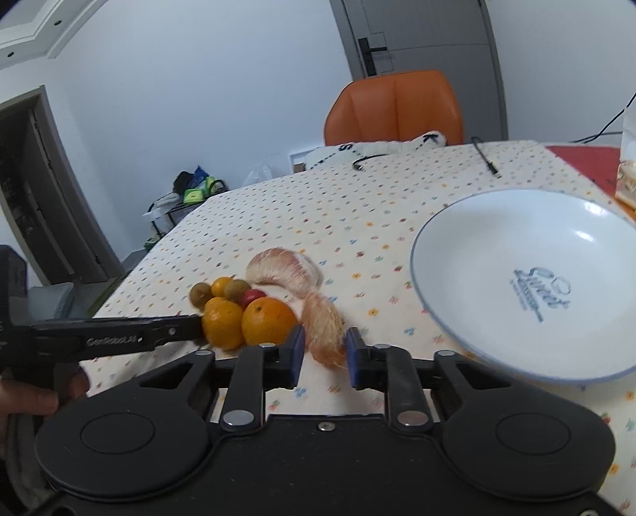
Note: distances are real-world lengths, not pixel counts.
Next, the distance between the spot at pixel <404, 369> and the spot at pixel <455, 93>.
177.0 cm

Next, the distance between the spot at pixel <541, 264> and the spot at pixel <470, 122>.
164.5 cm

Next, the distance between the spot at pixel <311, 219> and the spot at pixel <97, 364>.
31.8 cm

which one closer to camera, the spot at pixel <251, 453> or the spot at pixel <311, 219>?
the spot at pixel <251, 453>

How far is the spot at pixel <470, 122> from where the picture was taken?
145.2 cm

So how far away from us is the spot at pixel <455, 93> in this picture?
137.1 cm

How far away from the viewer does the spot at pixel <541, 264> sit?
19.2 cm

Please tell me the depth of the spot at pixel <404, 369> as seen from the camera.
8.0 cm

